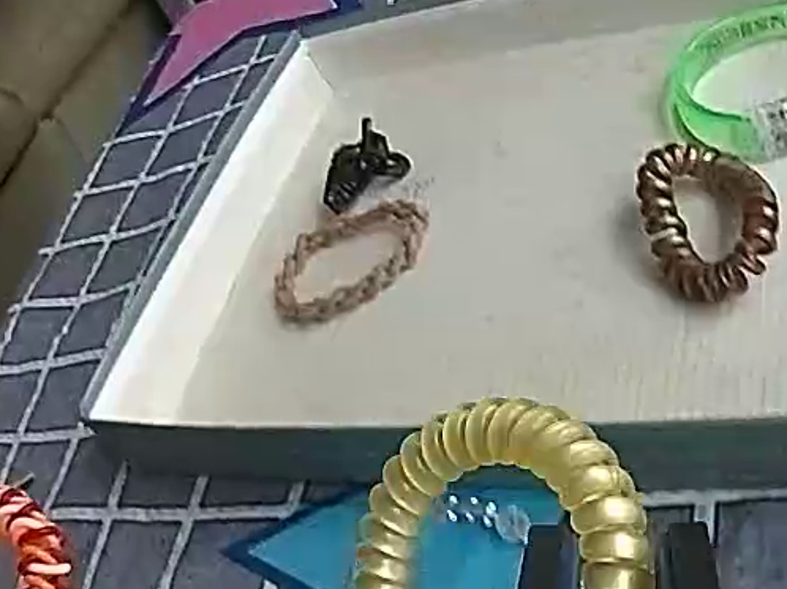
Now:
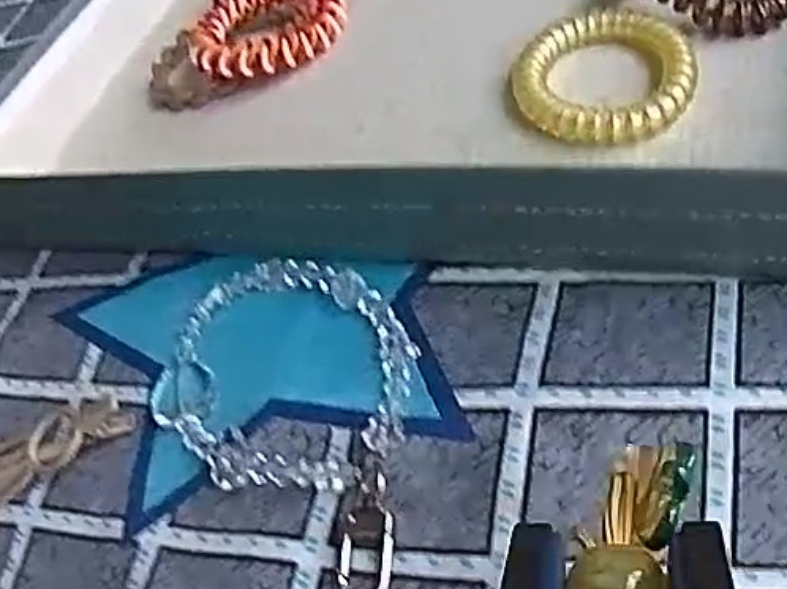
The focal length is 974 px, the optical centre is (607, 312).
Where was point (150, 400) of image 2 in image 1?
out of view
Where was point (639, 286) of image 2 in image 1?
out of view
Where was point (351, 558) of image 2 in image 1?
out of view
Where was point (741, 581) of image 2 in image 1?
out of view
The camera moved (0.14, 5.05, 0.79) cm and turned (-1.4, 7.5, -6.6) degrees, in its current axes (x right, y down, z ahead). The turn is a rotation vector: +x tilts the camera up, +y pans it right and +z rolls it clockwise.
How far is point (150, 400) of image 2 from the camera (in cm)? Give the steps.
Same point in image 1: out of view, so can't triangulate
Estimated depth ~ 22.8 cm
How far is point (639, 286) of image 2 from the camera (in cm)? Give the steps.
Same point in image 1: out of view, so can't triangulate
Estimated depth ~ 23.1 cm
